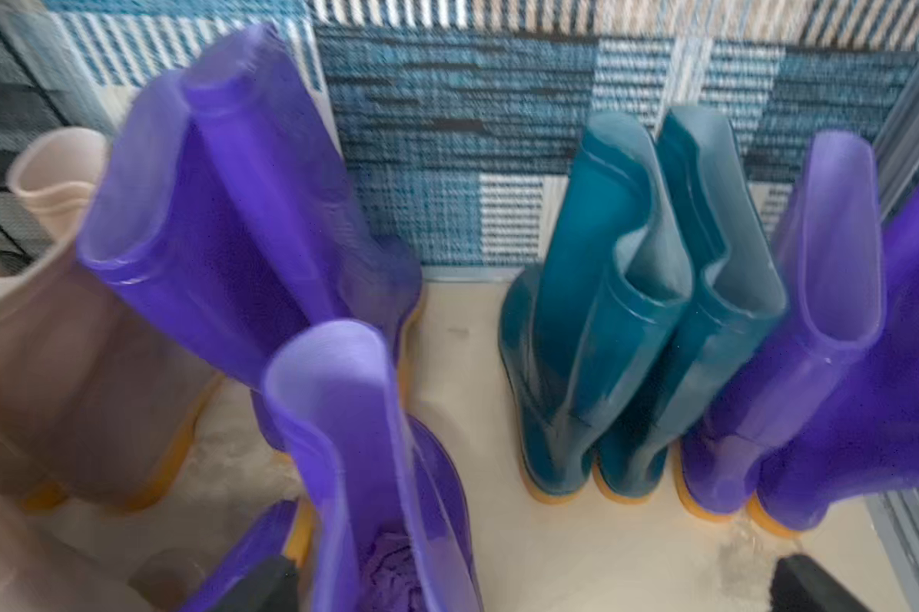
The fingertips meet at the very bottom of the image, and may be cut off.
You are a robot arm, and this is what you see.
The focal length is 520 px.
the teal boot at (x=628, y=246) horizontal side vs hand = right
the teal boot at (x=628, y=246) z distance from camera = 27.0 cm
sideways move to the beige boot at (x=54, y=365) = left by 28.0 cm
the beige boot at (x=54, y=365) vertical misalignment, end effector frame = down by 7.8 cm
